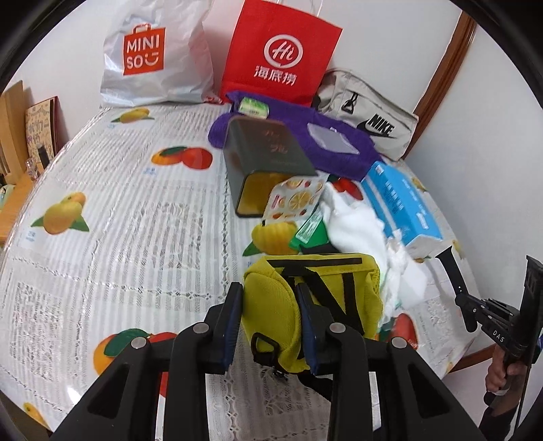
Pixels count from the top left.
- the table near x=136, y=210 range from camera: 0.181 m
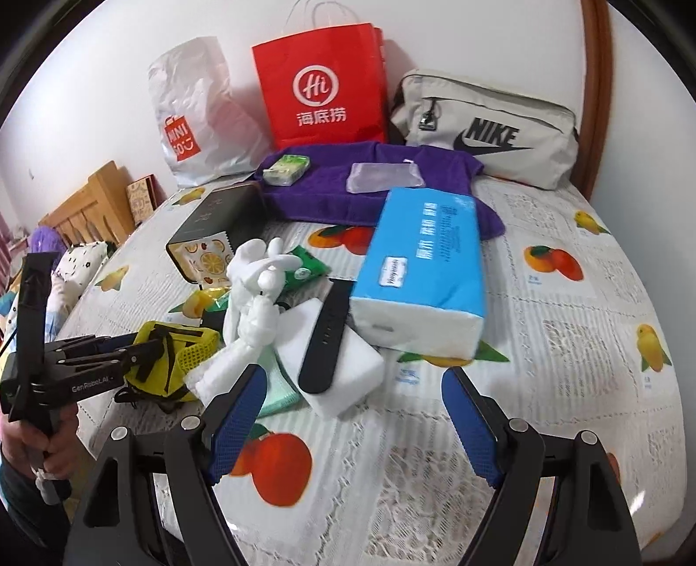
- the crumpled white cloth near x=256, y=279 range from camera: 0.202 m
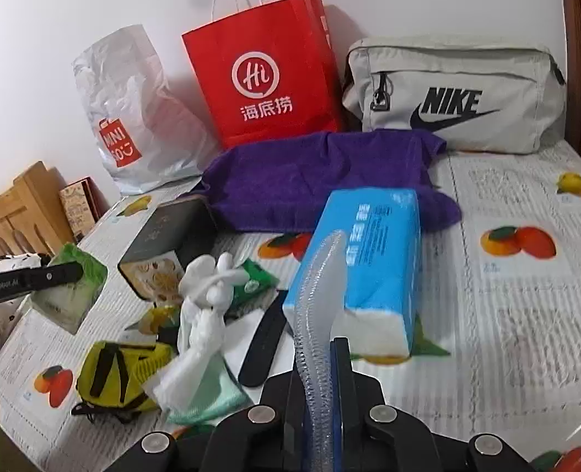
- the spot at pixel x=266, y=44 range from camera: 0.496 m
